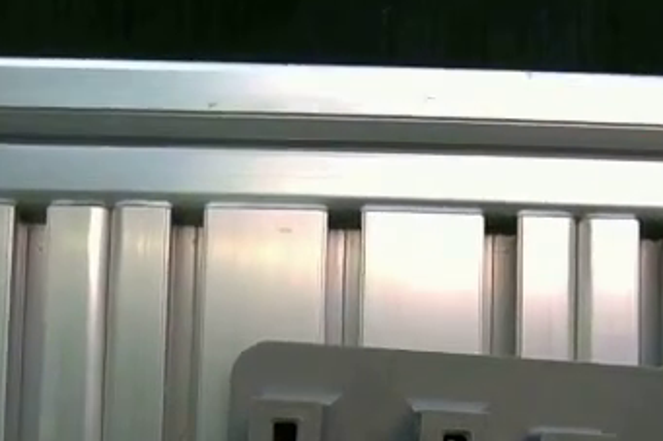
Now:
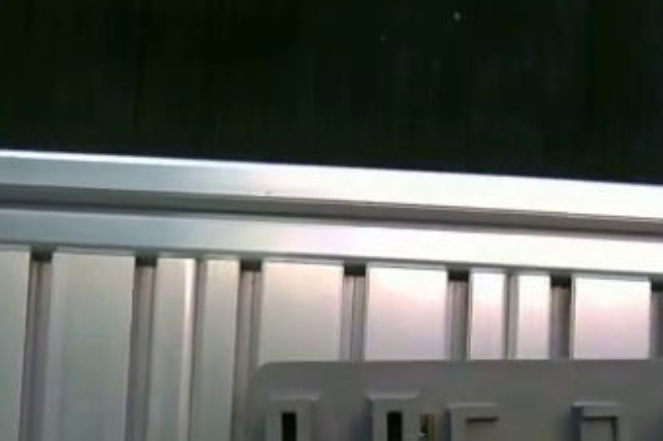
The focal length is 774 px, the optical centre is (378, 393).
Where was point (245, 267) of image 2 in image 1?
[181, 217]
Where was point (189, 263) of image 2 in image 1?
[96, 212]
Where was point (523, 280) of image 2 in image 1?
[598, 227]
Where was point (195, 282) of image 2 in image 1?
[105, 240]
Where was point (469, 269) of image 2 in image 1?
[517, 211]
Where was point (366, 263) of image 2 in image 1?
[361, 206]
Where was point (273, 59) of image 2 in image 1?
[268, 36]
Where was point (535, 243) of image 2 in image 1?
[618, 172]
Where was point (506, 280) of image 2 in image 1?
[572, 228]
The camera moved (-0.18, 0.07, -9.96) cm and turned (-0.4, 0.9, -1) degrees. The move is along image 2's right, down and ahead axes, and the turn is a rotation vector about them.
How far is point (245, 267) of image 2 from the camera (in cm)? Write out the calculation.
Match in image 1: (181, 217)
Lens distortion: small
Without the rotation = (181, 217) rotated by (0.4, -0.9, 1) degrees = (171, 207)
Parallax in x = 171 - 245 = -74 px
Pixels from centre = 171 - 378 = -207 px
Depth = (focal length * move right - pixels from centre * move ahead) / parallax = (774 * (-0.18) - (-207) * (-9.96)) / (-74) = (-139.32 - 2061.72) / (-74) = -2201.04 / (-74) = 29.7 cm
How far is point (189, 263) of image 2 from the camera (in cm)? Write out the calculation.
Match in image 1: (96, 212)
Lens distortion: small
Without the rotation = (96, 212) rotated by (0.4, -0.9, 1) degrees = (85, 200)
Parallax in x = 85 - 189 = -104 px
Pixels from centre = 85 - 378 = -293 px
Depth = (focal length * move right - pixels from centre * move ahead) / parallax = (774 * (-0.18) - (-293) * (-9.96)) / (-104) = (-139.32 - 2918.28) / (-104) = -3057.6 / (-104) = 29.4 cm
